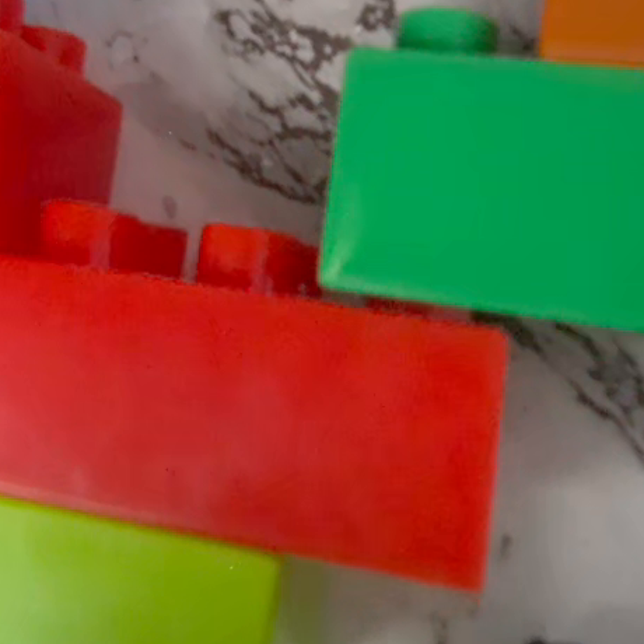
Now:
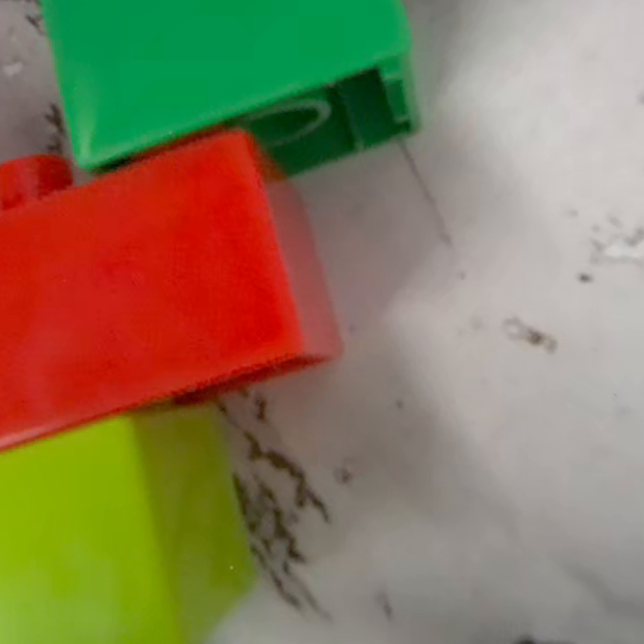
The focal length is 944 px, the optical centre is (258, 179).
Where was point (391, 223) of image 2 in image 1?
out of view
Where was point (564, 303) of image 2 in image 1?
out of view
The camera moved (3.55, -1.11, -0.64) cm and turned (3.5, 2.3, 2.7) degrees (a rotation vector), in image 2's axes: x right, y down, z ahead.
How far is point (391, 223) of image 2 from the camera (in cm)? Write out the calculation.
Same point in image 1: out of view, so can't triangulate
Depth by eye ≈ 11.0 cm
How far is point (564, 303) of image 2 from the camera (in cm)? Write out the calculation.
Same point in image 1: out of view, so can't triangulate
Depth by eye ≈ 10.5 cm
